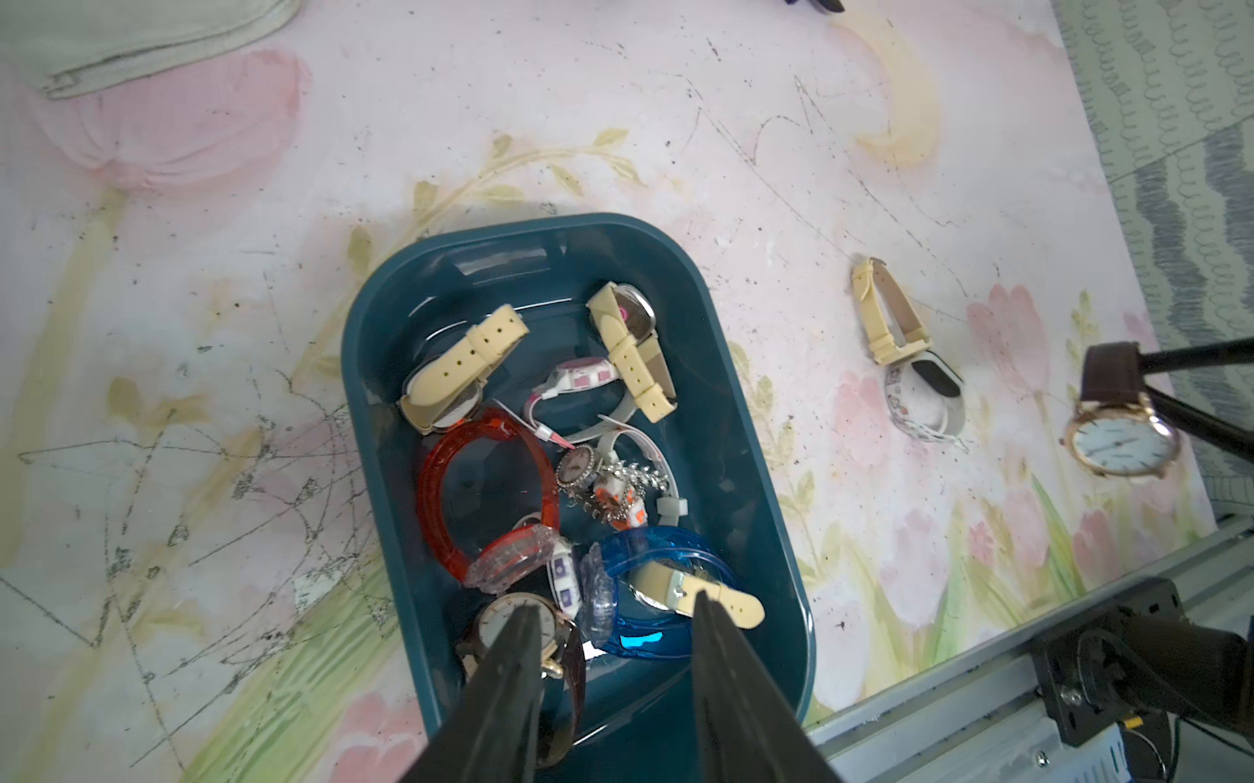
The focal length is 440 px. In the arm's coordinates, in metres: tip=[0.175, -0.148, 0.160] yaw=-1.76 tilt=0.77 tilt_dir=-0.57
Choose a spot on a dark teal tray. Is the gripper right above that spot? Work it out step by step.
Dark teal tray: pixel (542, 262)
Where the gripper would land: (538, 562)
Error right in the image ≈ -0.002 m
Error up in the image ≈ 0.134 m
Image right, in the arm's axes = (cos(yaw), sin(yaw)) = (cos(-1.76), sin(-1.76)) = (-0.188, -0.982)
Image up, in the arm's axes = (-sin(yaw), cos(yaw)) = (0.982, -0.188)
Move = error right × image right + error up × image up = -0.002 × (-0.188, -0.982) + 0.134 × (0.982, -0.188) = (0.132, -0.023) m
Target = tip + move = (0.175, -0.148) + (0.132, -0.023) = (0.307, -0.171) m
Length of the move = √(0.132² + (-0.023)²) = 0.134 m
Lined up (within 0.02 m)? 0.134 ≥ 0.02, so no
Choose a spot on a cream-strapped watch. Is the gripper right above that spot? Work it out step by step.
Cream-strapped watch: pixel (446, 387)
Where the gripper would land: (538, 562)
Error right in the image ≈ -0.043 m
Error up in the image ≈ 0.068 m
Image right, in the arm's axes = (cos(yaw), sin(yaw)) = (cos(-1.76), sin(-1.76)) = (-0.188, -0.982)
Image up, in the arm's axes = (-sin(yaw), cos(yaw)) = (0.982, -0.188)
Move = error right × image right + error up × image up = -0.043 × (-0.188, -0.982) + 0.068 × (0.982, -0.188) = (0.075, 0.029) m
Target = tip + move = (0.175, -0.148) + (0.075, 0.029) = (0.250, -0.119) m
Length of the move = √(0.075² + 0.029²) = 0.080 m
Lined up (within 0.02 m)? 0.080 ≥ 0.02, so no
